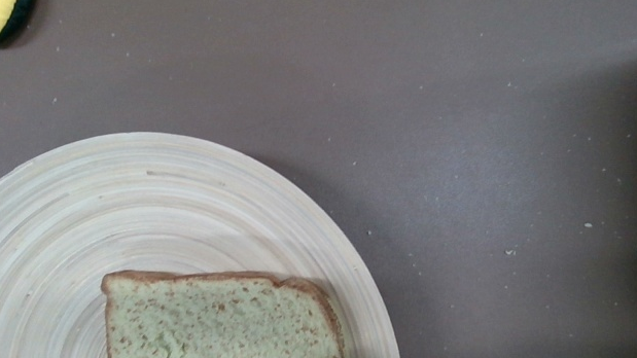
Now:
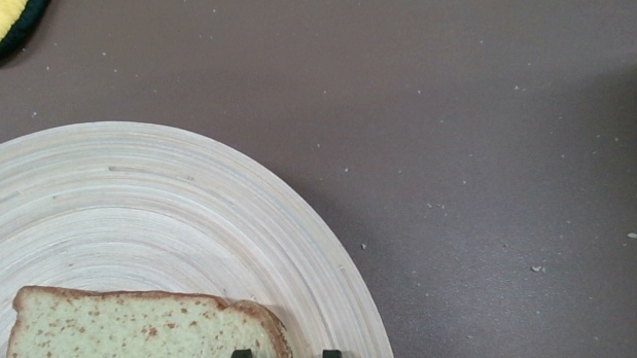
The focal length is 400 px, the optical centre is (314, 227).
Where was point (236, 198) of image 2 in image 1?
[264, 203]
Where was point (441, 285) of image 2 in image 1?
[432, 265]
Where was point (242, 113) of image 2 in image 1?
[256, 104]
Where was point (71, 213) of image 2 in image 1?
[117, 210]
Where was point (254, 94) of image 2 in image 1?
[267, 84]
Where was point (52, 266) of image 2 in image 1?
[107, 255]
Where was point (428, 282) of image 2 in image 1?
[421, 262]
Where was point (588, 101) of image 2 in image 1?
[570, 100]
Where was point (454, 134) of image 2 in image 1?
[450, 130]
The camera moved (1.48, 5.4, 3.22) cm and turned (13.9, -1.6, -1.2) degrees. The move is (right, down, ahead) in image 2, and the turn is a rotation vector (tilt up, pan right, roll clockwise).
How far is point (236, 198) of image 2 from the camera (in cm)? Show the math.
In image 1: (264, 203)
Lens distortion: small
Without the rotation = (264, 203) rotated by (-13.9, 1.6, 1.2) degrees = (274, 300)
Parallax in y = 300 − 198 = 102 px
Pixels from centre = 300 − 227 = 73 px
Depth = (focal length × move down − pixels from centre × move ahead) ÷ parallax = (400 × 5.4 − 73 × 3.22) ÷ 102 = (2160 − 235.06) ÷ 102 = 1924.94 ÷ 102 = 18.9 cm
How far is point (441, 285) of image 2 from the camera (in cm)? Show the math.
In image 1: (432, 265)
Lens distortion: small
Without the rotation = (432, 265) rotated by (-13.9, 1.6, 1.2) degrees = (449, 371)
Parallax in y = 371 − 285 = 86 px
Pixels from centre = 371 − 227 = 144 px
Depth = (focal length × move down − pixels from centre × move ahead) ÷ parallax = (400 × 5.4 − 144 × 3.22) ÷ 86 = (2160 − 463.68) ÷ 86 = 1696.32 ÷ 86 = 19.7 cm
